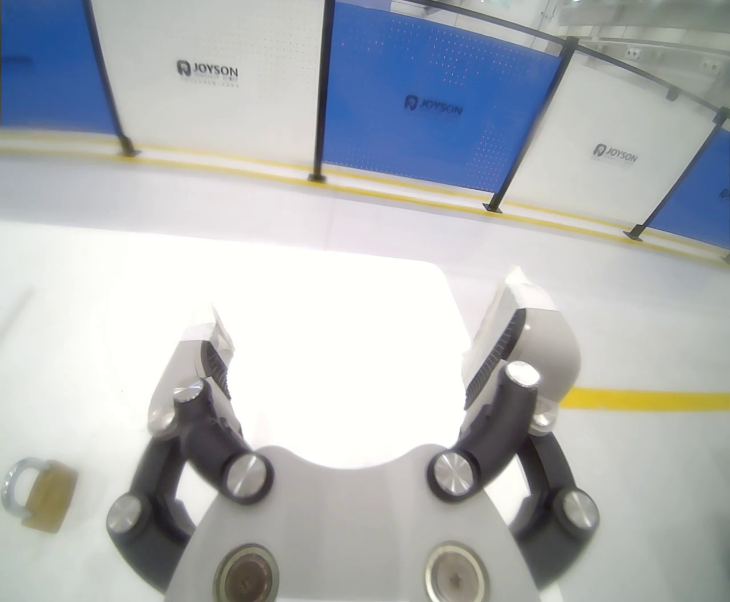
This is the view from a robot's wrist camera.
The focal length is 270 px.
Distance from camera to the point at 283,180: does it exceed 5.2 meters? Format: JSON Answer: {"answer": false}
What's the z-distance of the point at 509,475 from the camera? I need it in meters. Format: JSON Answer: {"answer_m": 0.252}
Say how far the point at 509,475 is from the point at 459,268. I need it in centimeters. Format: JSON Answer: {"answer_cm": 154.7}
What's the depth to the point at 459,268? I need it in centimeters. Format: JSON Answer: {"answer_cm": 169.0}
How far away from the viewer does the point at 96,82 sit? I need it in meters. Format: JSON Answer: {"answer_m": 1.754}
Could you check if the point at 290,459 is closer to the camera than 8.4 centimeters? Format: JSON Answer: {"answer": true}
